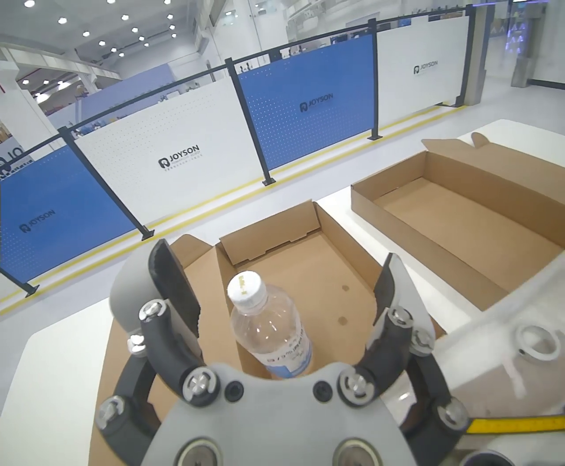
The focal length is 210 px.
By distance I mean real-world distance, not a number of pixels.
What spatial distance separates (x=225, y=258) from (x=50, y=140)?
226.8 cm

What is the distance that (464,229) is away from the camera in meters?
0.371

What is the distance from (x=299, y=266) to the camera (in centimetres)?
40.7

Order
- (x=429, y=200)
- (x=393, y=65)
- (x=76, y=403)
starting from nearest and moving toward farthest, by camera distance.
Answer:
(x=76, y=403), (x=429, y=200), (x=393, y=65)

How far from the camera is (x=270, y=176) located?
249.3 centimetres

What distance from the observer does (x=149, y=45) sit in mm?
2933

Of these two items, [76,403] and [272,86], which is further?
[272,86]

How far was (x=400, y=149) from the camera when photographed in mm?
2187

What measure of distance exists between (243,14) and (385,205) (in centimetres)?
328.6

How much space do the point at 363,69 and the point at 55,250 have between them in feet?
12.148

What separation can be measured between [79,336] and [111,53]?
4.329 metres

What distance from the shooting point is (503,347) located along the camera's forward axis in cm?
23.7

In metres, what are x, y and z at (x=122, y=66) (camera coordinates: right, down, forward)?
(-2.351, -2.655, 2.944)

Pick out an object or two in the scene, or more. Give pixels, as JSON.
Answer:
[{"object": "clear plastic bottle", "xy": [269, 327]}, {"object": "silver ring", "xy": [535, 343]}]

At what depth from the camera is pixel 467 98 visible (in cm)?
257.2

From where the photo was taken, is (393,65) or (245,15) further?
(245,15)

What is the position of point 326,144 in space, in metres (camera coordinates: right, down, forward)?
(0.568, -1.156, 2.483)

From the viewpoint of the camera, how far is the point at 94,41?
104.45 inches
